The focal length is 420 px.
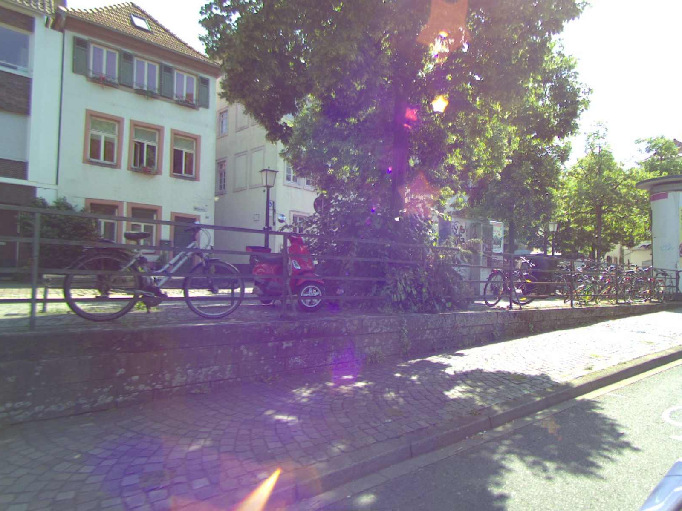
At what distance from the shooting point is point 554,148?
17.7 metres

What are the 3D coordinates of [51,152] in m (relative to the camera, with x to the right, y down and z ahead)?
(-10.37, -3.57, 15.46)

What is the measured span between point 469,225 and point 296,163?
5577 mm

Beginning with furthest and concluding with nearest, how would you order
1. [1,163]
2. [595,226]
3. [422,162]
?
[595,226], [1,163], [422,162]

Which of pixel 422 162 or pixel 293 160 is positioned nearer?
pixel 422 162

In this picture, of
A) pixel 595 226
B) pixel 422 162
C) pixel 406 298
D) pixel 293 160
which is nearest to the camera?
pixel 406 298

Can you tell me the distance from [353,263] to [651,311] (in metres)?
9.62

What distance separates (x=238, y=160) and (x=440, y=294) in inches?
797

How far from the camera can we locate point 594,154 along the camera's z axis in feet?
76.3

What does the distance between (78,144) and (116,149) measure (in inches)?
51.0

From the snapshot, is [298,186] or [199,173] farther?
[298,186]

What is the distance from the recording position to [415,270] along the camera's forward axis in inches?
273

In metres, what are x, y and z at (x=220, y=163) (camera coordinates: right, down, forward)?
(-7.49, -5.54, 26.57)

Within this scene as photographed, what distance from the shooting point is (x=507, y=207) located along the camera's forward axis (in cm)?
1736

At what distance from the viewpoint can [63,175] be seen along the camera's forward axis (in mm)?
15646

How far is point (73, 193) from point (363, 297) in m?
13.9

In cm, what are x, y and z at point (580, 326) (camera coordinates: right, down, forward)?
(513, 146, 891)

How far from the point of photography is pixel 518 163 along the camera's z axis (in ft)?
57.4

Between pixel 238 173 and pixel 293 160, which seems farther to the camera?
pixel 238 173

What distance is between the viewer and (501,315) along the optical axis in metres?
7.41

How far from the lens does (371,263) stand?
704cm

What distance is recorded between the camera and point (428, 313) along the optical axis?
640 centimetres

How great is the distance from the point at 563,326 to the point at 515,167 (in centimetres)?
1023
